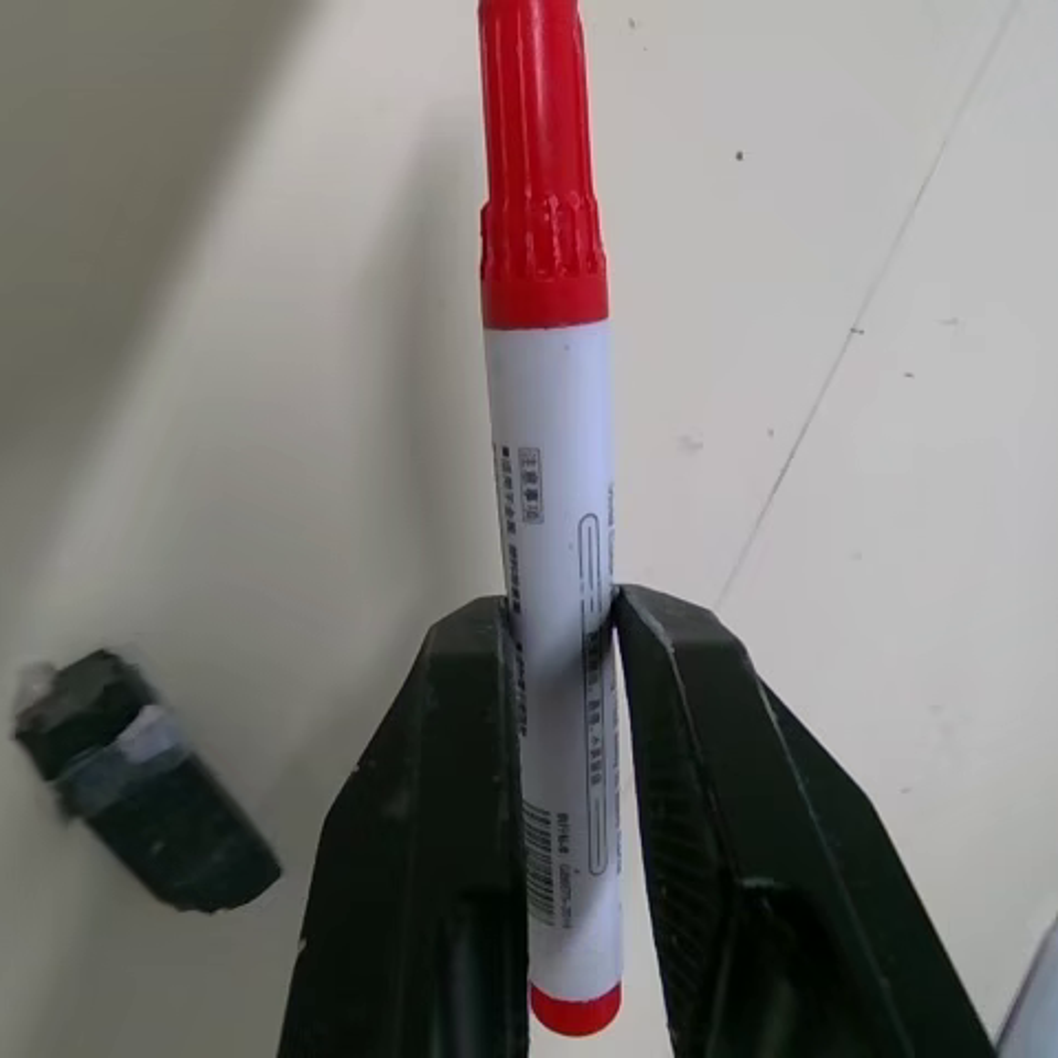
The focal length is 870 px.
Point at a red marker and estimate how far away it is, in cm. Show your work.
Position in the image: (549, 419)
Opposite edges: (498, 520), (613, 515)
Size in pixels = sqrt((613 - 498)^2 + (520 - 515)^2) = 115 px
Real size: about 1.2 cm
Depth = focal length * real size / size in pixels = 870 * 1.2 / 115 = 9.1 cm
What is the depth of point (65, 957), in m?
0.112
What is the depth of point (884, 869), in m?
0.061
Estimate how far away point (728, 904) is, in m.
0.060
